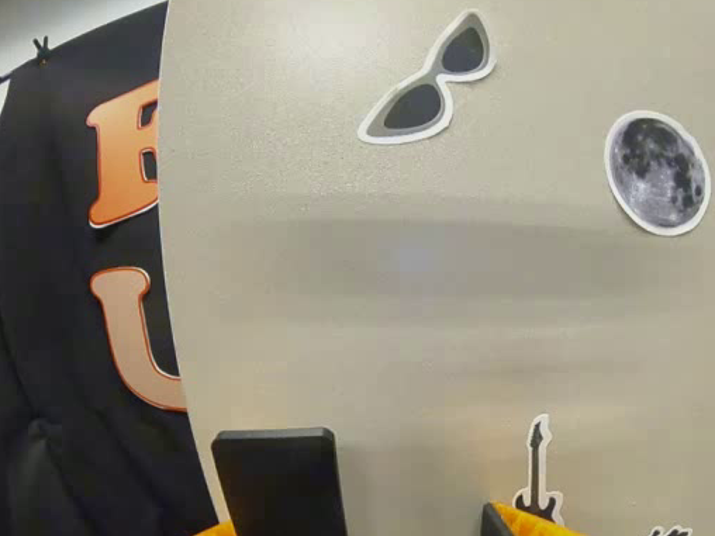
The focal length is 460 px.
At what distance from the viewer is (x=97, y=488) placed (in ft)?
2.446

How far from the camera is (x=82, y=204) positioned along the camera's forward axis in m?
0.791

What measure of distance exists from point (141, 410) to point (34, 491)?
35.8cm

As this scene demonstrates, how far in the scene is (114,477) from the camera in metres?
0.761

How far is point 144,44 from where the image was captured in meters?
0.804

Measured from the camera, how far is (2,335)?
75.2 cm

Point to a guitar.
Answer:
[535,471]

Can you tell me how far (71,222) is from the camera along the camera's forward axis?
0.792m

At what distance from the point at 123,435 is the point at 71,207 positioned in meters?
0.530

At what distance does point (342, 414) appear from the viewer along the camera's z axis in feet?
0.430

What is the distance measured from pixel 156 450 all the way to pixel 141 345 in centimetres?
23.7

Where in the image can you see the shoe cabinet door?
(497, 290)

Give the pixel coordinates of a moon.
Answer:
(656, 172)

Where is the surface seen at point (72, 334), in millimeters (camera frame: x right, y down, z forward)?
(-567, 131, 782)

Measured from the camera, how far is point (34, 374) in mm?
762

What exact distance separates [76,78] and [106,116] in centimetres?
19.4

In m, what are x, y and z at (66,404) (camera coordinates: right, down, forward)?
(-0.599, 0.297, 0.768)
